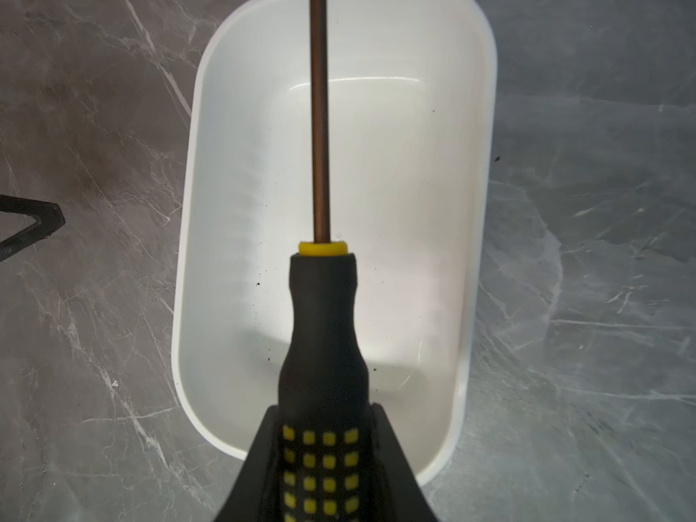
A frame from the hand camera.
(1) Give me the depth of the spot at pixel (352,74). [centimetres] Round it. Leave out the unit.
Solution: 21
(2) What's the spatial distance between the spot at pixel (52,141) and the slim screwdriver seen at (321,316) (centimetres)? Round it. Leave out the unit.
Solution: 39
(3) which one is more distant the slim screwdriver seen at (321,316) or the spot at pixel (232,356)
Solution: spot at pixel (232,356)
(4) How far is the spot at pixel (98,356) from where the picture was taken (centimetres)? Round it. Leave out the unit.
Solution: 27
